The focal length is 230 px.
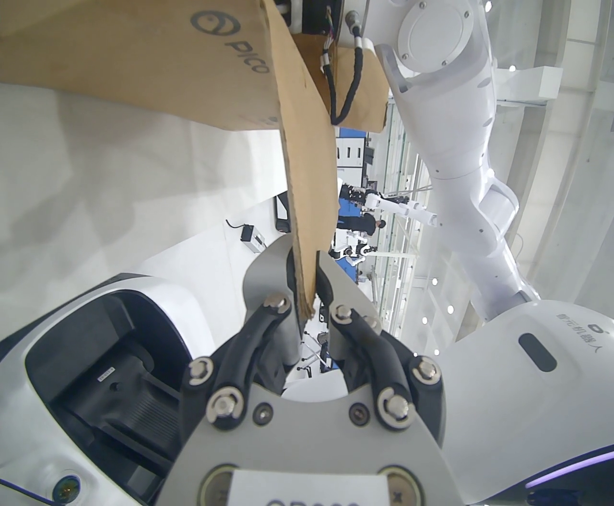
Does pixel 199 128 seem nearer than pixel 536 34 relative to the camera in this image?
Yes

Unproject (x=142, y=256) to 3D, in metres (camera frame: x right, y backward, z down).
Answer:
(-0.170, -0.221, 0.004)

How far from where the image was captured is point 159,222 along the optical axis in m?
0.241

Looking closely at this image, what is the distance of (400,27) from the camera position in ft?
0.683

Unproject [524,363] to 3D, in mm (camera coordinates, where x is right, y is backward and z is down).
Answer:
(295, -301, 157)

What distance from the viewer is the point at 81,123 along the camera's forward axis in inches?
6.09

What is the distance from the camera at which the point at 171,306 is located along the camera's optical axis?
1.965 feet

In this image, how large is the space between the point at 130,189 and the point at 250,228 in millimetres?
1477

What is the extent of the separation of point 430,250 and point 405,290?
137.3 centimetres

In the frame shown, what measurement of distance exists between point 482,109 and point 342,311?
0.309m

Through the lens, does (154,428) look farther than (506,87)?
No

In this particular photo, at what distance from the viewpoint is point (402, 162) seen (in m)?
6.099

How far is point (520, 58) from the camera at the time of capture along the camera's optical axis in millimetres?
3638

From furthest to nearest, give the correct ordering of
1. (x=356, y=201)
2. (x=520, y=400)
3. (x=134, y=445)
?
1. (x=356, y=201)
2. (x=134, y=445)
3. (x=520, y=400)

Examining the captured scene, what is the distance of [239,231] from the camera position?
5.403 feet

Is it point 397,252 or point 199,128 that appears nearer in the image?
point 199,128

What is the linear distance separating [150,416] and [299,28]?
81.8cm

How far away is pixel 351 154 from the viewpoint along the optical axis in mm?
3012

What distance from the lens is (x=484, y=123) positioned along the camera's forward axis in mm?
264

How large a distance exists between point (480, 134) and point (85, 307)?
79.1cm

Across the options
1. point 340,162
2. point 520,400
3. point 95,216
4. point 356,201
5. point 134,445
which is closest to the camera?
point 95,216

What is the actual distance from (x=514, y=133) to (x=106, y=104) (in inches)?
250.46

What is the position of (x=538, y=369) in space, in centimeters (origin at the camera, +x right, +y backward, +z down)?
(30.1, -28.2, 15.7)
